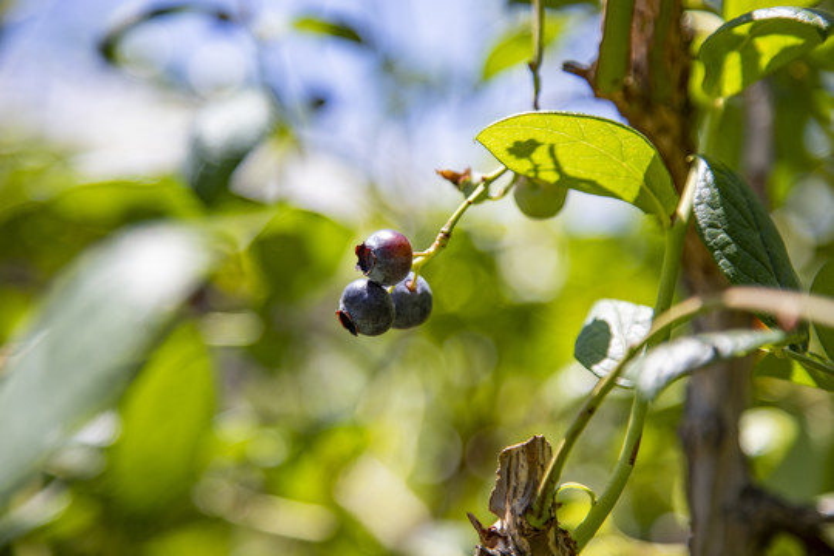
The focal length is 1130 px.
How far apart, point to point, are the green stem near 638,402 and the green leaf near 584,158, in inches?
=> 2.1 in
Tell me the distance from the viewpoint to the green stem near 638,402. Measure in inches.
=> 9.2 in
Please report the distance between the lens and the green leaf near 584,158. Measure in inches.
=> 9.6 in
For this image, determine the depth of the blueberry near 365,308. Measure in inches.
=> 10.2 in
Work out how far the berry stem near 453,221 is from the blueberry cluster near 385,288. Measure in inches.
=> 1.1 in
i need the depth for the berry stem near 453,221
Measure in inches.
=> 9.7 in
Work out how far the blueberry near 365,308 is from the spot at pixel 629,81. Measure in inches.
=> 3.4 in
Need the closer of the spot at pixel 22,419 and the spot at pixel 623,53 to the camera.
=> the spot at pixel 623,53
